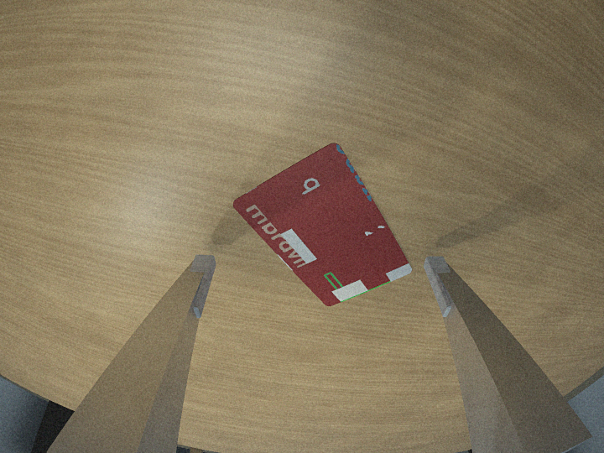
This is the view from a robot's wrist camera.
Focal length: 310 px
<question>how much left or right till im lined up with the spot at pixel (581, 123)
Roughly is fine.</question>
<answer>right 13 cm</answer>
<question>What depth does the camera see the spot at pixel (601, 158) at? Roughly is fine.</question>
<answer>11 cm</answer>
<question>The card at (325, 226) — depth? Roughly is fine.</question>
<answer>14 cm</answer>
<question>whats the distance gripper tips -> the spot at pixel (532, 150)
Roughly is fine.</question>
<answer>11 cm</answer>
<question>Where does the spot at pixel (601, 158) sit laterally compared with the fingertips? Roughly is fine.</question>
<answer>right 15 cm</answer>
